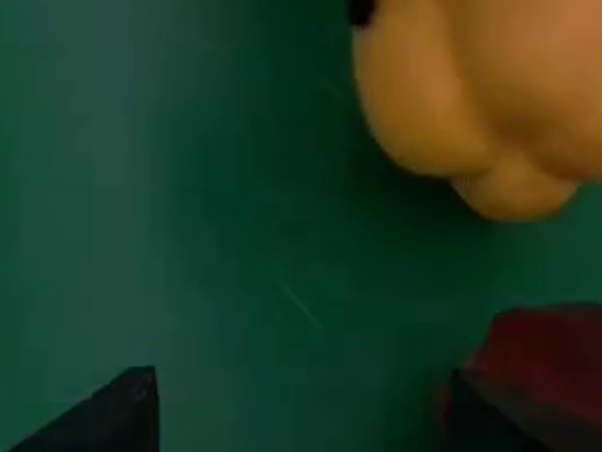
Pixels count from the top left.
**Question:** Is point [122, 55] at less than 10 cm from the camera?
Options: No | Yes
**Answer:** No

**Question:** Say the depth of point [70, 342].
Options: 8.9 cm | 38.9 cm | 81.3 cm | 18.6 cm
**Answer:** 18.6 cm

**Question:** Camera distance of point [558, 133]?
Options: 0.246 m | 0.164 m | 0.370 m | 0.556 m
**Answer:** 0.164 m

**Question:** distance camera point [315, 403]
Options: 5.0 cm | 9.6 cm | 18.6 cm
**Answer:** 18.6 cm

